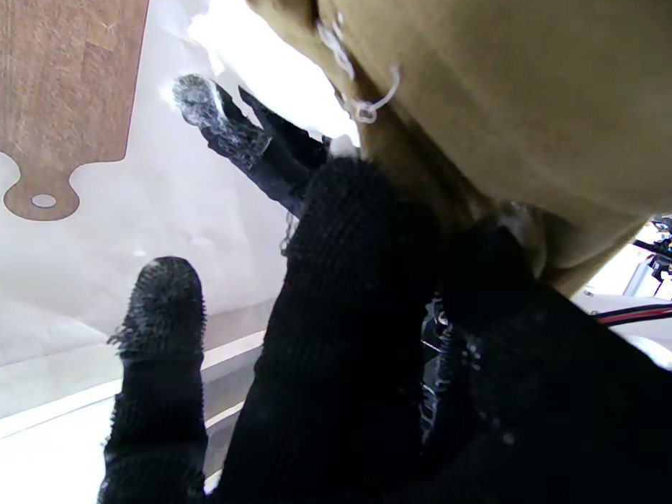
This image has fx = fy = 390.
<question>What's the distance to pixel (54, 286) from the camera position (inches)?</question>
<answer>17.7</answer>
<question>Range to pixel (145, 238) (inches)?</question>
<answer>20.6</answer>
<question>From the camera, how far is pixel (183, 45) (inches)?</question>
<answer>18.9</answer>
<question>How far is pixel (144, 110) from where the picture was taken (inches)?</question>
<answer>18.5</answer>
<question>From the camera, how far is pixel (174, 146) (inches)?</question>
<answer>20.3</answer>
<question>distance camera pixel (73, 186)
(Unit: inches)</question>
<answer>17.1</answer>
